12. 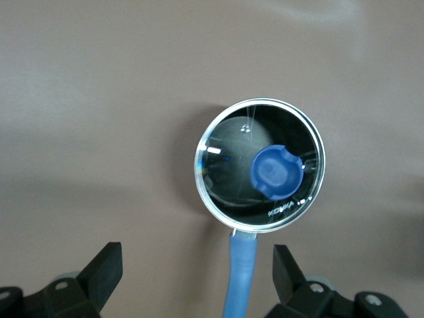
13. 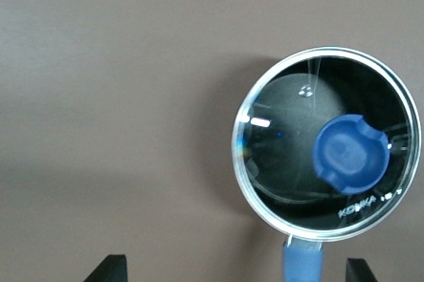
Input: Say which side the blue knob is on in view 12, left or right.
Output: right
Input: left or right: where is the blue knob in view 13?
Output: right
